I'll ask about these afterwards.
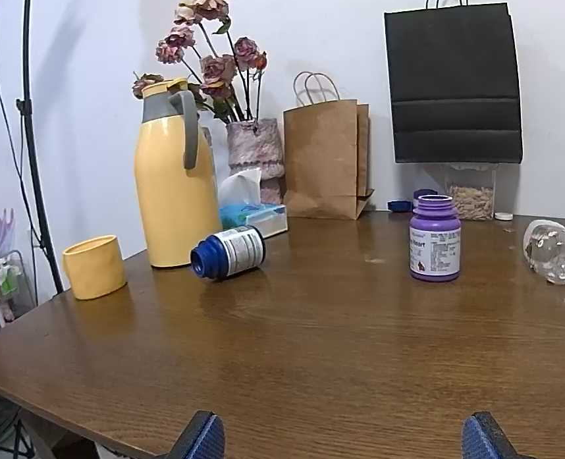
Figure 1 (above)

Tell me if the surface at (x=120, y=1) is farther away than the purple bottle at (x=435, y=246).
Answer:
Yep
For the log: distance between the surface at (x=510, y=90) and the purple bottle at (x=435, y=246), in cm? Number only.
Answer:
40.7
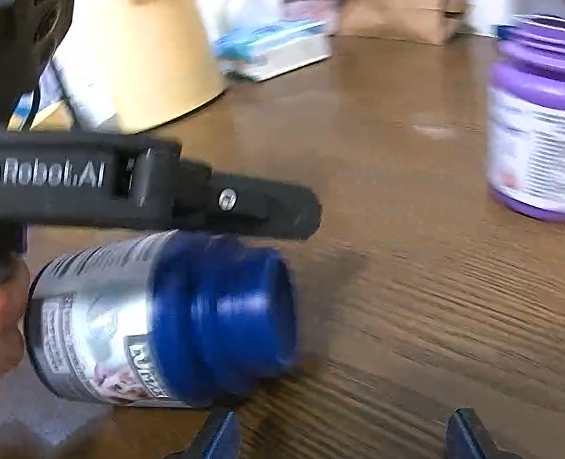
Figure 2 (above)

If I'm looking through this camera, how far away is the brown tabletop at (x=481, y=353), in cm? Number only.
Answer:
13.1
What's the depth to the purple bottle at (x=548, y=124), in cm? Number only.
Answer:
14.7
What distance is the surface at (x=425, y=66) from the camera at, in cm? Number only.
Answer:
40.5
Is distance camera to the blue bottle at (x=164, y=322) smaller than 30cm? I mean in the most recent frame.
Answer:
Yep
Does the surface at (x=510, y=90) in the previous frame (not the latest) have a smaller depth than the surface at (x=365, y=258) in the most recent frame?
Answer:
Nope
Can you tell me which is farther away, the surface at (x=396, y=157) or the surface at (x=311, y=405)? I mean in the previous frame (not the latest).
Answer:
surface at (x=396, y=157)
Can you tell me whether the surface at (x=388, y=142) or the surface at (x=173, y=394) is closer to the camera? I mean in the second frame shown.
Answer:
surface at (x=173, y=394)
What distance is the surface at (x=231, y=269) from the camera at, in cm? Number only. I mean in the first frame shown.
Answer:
54.7
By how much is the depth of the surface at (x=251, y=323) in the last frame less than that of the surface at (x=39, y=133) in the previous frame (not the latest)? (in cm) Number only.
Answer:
133.5
